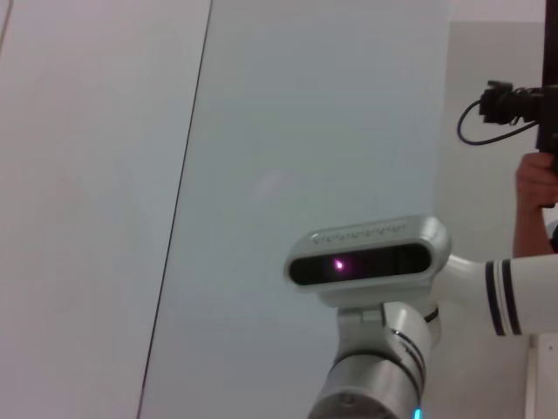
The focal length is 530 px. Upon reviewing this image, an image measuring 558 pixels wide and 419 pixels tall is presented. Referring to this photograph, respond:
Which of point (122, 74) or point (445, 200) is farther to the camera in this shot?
point (445, 200)

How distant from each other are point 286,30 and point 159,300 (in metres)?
0.445

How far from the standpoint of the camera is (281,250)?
74.3cm

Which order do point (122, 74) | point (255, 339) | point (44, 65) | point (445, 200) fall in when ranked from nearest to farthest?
point (44, 65)
point (122, 74)
point (255, 339)
point (445, 200)

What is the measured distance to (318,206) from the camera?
753mm

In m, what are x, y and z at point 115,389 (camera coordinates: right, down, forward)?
(-0.194, 0.219, 0.661)

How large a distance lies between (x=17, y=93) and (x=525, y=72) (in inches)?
47.44

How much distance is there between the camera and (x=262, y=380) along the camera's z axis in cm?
70.5

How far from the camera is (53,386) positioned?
545 millimetres

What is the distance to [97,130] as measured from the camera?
560mm

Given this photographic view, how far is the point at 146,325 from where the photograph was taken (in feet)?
2.355

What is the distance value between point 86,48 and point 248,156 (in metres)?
0.301

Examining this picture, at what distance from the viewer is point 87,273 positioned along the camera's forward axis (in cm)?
57.4

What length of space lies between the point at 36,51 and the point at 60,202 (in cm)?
14.1

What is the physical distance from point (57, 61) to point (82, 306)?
25.3cm

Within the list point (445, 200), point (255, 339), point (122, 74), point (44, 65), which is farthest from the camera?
point (445, 200)

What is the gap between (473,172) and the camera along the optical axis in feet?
4.291

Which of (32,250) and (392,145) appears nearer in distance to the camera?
(32,250)

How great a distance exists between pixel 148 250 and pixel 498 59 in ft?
3.351

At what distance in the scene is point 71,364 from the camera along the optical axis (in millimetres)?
569

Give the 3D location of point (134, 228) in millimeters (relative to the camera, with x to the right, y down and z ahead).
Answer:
(-170, 20, 654)

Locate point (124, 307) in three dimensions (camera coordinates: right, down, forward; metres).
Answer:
(-0.182, 0.117, 0.654)

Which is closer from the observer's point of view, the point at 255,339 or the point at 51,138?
the point at 51,138
